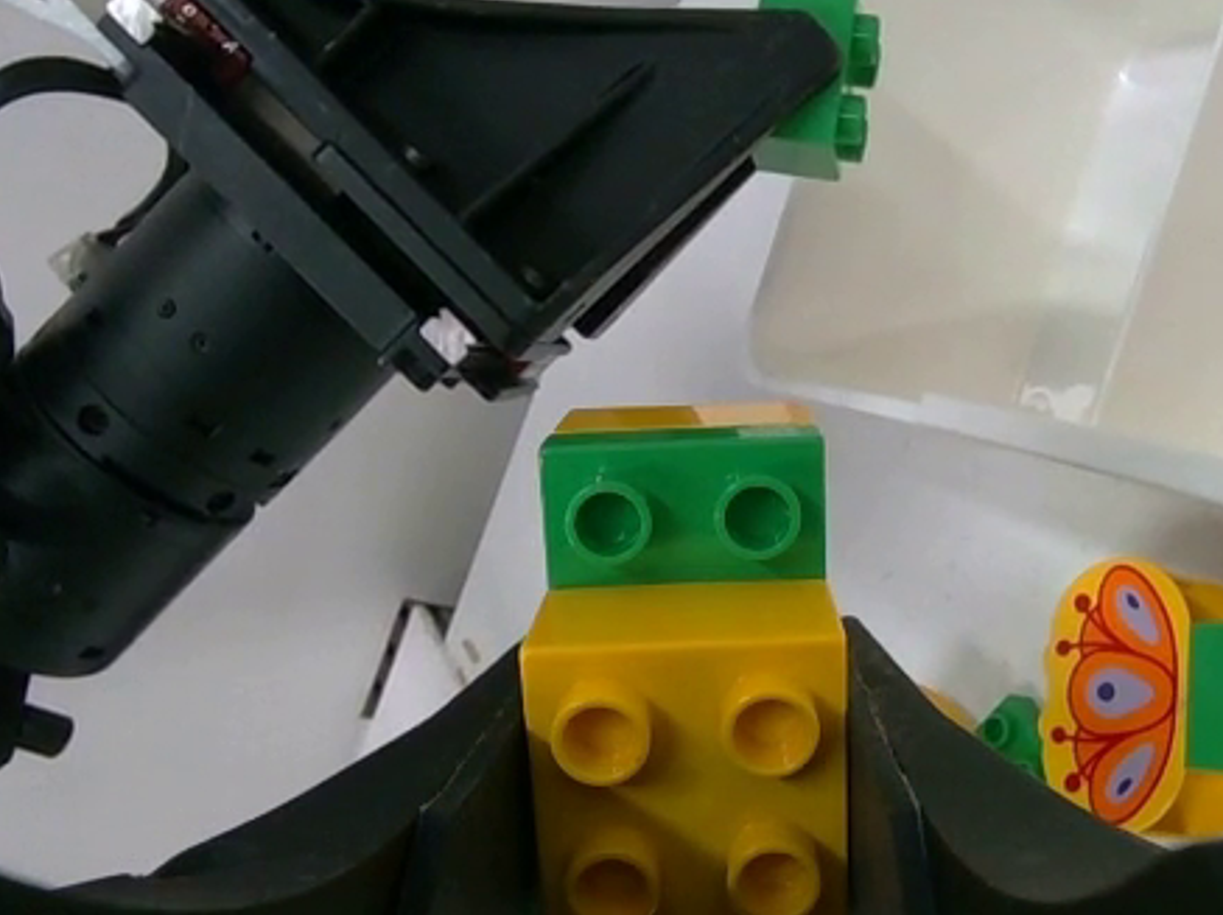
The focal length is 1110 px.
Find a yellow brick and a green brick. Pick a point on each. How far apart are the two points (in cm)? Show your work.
Yellow brick: pixel (684, 703), depth ≈ 11.0 cm
Green brick: pixel (645, 507), depth ≈ 12.3 cm
Offset across the image ≈ 2.0 cm
Depth offset = 12.3 - 11.0 = 1.3 cm
Straight-line distance = √(offset across the image² + depth offset²) = √(2.0² + 1.3²) = 2.4 cm
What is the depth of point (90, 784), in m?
0.70
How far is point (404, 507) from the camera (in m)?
0.73
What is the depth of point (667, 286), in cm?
55.0
